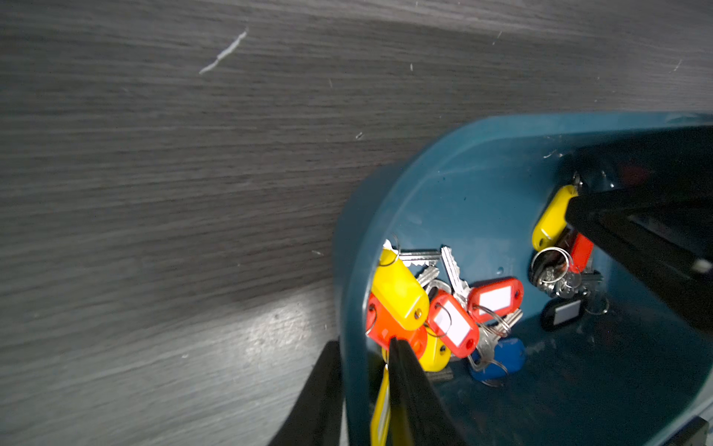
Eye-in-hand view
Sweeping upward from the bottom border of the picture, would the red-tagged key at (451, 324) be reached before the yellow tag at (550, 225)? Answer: Yes
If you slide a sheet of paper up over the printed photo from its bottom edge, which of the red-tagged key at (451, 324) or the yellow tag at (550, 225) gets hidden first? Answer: The red-tagged key
